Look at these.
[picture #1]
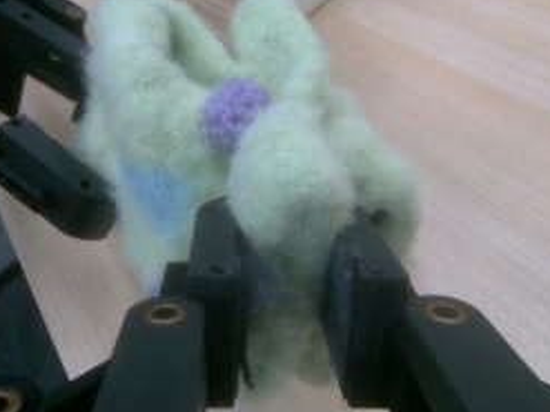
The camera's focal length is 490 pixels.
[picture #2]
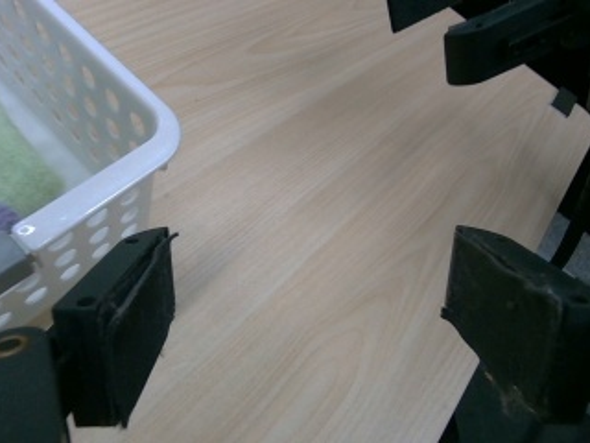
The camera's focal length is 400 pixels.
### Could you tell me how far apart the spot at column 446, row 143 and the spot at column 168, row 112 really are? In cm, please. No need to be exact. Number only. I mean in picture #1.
11

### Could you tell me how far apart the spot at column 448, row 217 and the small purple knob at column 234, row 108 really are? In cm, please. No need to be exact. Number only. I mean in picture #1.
10

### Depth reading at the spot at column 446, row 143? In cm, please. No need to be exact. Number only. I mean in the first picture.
18

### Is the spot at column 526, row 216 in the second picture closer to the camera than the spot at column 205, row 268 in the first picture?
nope

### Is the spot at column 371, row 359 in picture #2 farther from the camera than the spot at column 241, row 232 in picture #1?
yep

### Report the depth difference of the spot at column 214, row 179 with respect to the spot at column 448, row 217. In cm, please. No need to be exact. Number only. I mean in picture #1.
-6

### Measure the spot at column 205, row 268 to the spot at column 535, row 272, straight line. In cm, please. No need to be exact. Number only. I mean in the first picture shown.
11

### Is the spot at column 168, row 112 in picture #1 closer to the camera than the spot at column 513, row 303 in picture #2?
nope

